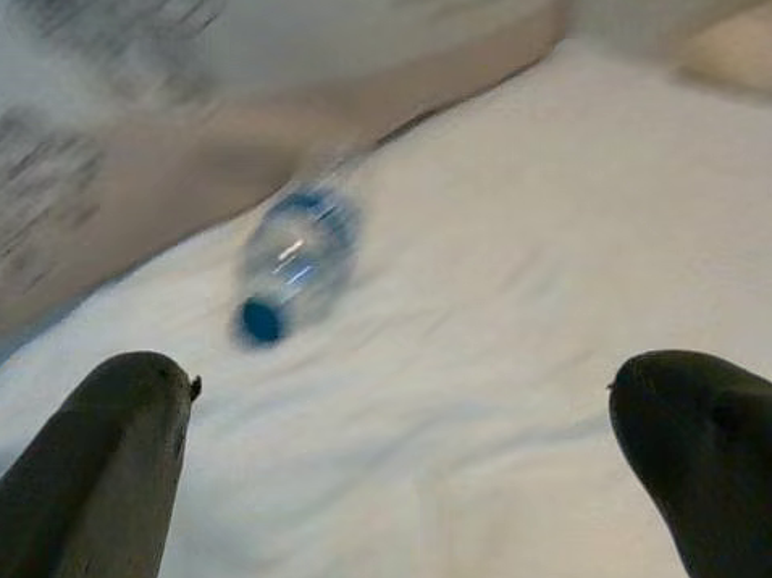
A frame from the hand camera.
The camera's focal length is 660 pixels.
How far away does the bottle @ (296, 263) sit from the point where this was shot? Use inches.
16.4 inches.

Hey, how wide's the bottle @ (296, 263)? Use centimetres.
7.3 centimetres.

